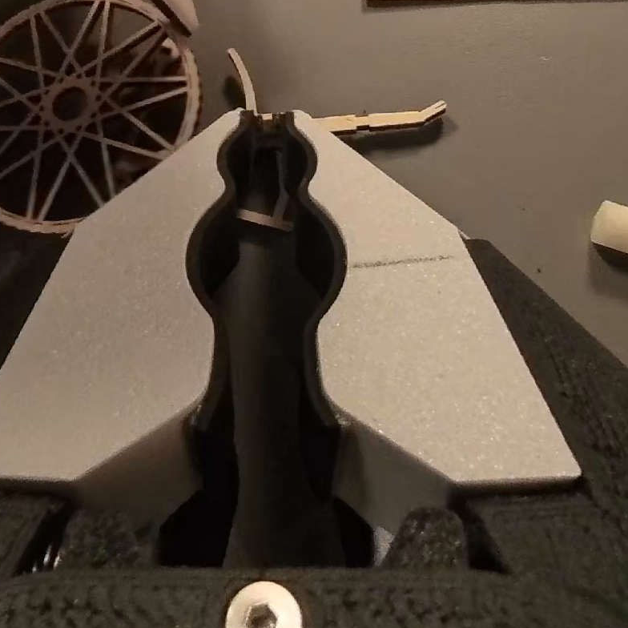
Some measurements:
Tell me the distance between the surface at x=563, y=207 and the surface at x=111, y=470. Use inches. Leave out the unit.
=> 4.6
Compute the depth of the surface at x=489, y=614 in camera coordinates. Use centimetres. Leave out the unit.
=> 5.8
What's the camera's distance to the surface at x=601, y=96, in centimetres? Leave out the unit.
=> 15.0
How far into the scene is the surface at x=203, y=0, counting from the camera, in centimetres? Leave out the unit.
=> 16.2
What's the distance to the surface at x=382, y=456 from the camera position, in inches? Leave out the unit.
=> 2.9
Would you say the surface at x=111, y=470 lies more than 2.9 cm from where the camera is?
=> Yes
